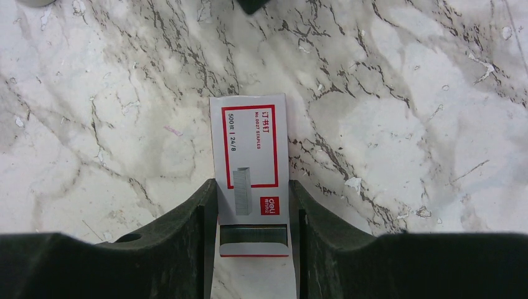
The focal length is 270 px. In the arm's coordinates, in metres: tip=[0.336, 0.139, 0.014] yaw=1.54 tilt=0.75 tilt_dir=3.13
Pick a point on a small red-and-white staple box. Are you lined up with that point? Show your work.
Small red-and-white staple box: pixel (249, 143)
Spot straight below the gripper: (256, 185)
Error right in the image ≈ -0.003 m
Error up in the image ≈ 0.024 m
Image right, in the arm's axes = (cos(yaw), sin(yaw)) = (cos(1.54), sin(1.54)) = (0.031, 1.000)
Image up, in the arm's axes = (-sin(yaw), cos(yaw)) = (-1.000, 0.031)
Move = error right × image right + error up × image up = -0.003 × (0.031, 1.000) + 0.024 × (-1.000, 0.031) = (-0.024, -0.002) m
Goal = tip + move = (0.336, 0.139) + (-0.024, -0.002) = (0.312, 0.137) m
Length of the move = √((-0.024)² + (-0.002)²) = 0.024 m
Lined up (within 0.02 m)? 0.024 ≥ 0.02, so no
